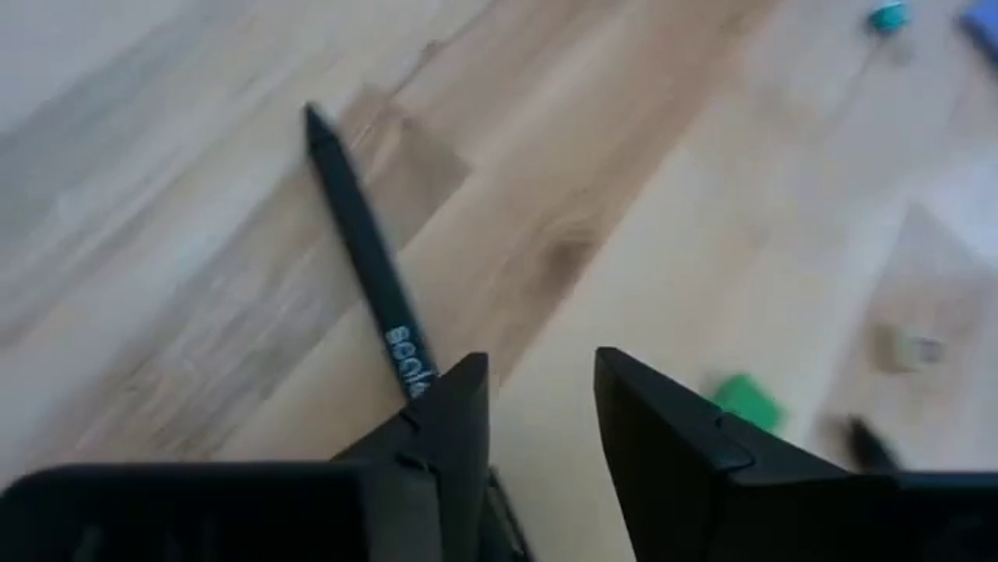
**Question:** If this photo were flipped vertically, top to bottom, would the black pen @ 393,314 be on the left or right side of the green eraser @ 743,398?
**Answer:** Left

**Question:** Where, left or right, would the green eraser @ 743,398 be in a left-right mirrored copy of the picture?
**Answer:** Left

